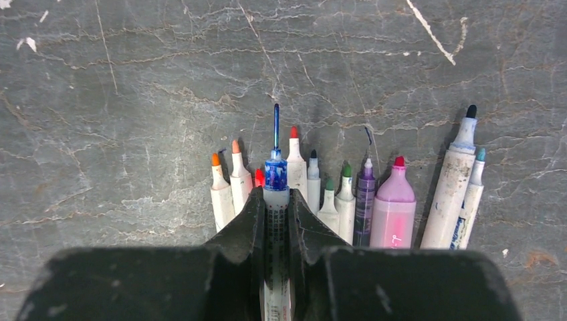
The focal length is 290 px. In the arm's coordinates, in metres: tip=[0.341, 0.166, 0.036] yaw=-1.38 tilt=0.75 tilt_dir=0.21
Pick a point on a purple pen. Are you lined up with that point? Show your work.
Purple pen: pixel (367, 180)
Going straight down, the gripper lands at: (280, 182)
Gap right in the picture ~ 0.051 m
Gap up in the picture ~ 0.003 m
Picture right, in the arm's axes = (cos(yaw), sin(yaw)) = (cos(-1.38), sin(-1.38)) = (0.190, -0.982)
Picture up, in the arm's axes = (-sin(yaw), cos(yaw)) = (0.982, 0.190)
Move = gap right * picture right + gap up * picture up = 0.051 * (0.190, -0.982) + 0.003 * (0.982, 0.190) = (0.013, -0.050) m
New position = tip + move = (0.341, 0.166) + (0.013, -0.050) = (0.354, 0.116) m
Distance to move = sqrt(0.013**2 + (-0.050)**2) = 0.052 m
Lined up (within 0.02 m)? 0.052 >= 0.02, so no
